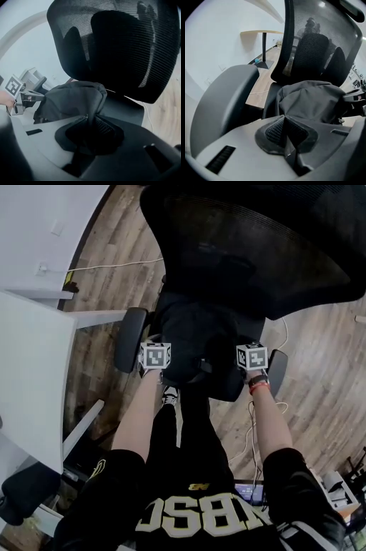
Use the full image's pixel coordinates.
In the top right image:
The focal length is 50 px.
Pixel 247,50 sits 88.8 centimeters from the camera.
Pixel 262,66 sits 114.2 centimeters from the camera.
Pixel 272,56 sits 152.3 centimeters from the camera.
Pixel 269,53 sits 164.8 centimeters from the camera.
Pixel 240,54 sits 76.9 centimeters from the camera.
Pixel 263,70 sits 109.2 centimeters from the camera.
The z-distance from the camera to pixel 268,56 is 146.0 centimeters.
